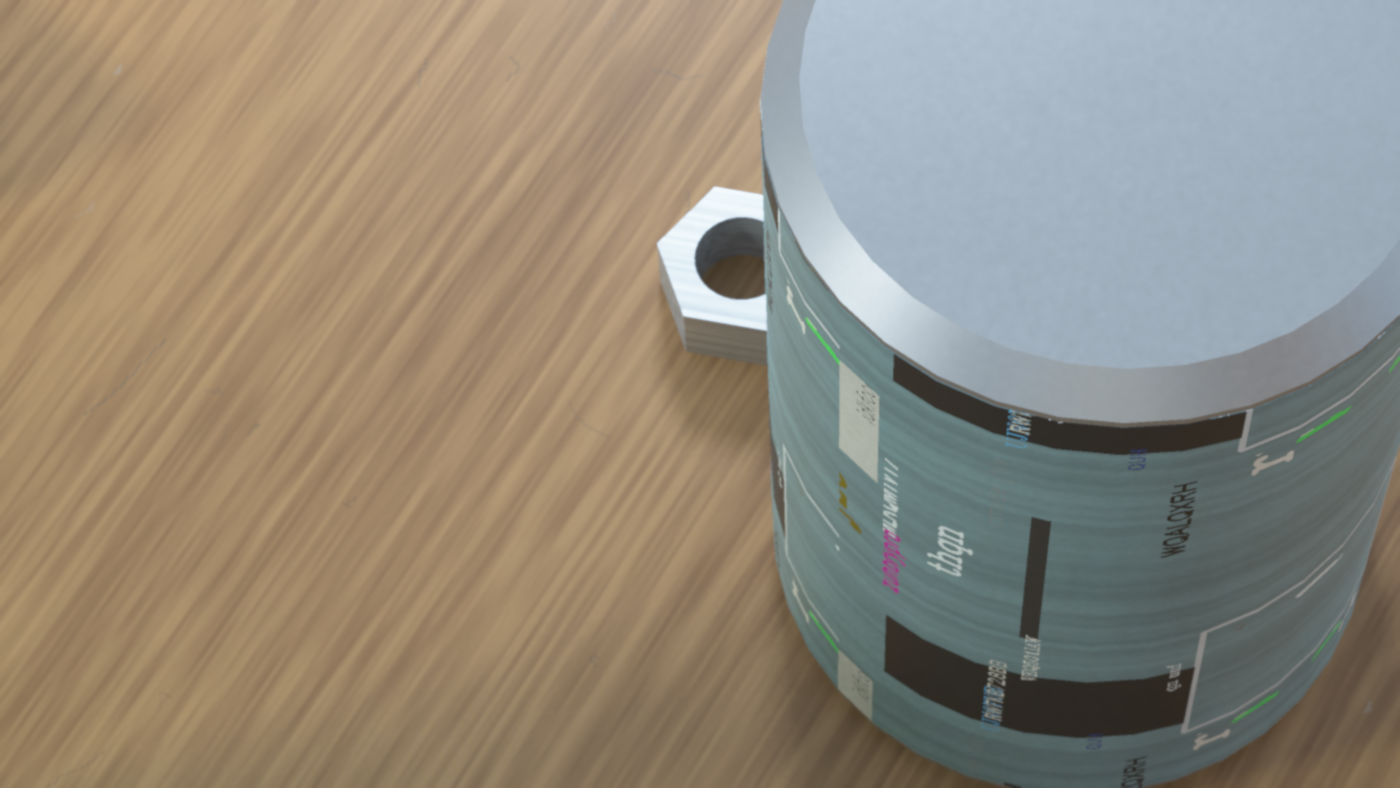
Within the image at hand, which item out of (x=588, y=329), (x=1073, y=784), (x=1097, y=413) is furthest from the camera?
(x=588, y=329)

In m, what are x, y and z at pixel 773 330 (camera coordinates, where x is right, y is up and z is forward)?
(0.008, 0.007, 0.452)

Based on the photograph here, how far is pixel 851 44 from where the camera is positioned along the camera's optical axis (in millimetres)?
423

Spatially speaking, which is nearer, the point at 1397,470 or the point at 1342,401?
the point at 1342,401

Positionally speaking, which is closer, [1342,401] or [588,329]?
[1342,401]

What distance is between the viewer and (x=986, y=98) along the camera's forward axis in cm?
42.0

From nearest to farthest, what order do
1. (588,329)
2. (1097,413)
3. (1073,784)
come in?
(1097,413)
(1073,784)
(588,329)

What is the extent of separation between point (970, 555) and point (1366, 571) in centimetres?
9.0

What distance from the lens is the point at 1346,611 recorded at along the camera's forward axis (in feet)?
1.624

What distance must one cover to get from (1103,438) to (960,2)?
0.049 m

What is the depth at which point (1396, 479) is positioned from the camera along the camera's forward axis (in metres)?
0.520

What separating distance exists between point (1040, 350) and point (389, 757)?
0.438 ft

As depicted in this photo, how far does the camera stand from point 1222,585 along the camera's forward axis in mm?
447

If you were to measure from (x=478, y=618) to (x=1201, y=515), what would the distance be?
119 millimetres

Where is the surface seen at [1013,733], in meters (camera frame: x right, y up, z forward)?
(0.037, -0.040, 0.482)

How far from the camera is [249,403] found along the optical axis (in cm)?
53.0

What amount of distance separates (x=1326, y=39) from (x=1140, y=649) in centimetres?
7.6

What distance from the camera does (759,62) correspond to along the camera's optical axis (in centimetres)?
55.1

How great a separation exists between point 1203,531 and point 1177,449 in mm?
22

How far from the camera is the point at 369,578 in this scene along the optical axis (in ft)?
1.700

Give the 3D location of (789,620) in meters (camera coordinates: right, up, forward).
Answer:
(0.011, -0.028, 0.514)

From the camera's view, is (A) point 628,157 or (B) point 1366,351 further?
(A) point 628,157

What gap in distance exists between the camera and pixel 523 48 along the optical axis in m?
0.553
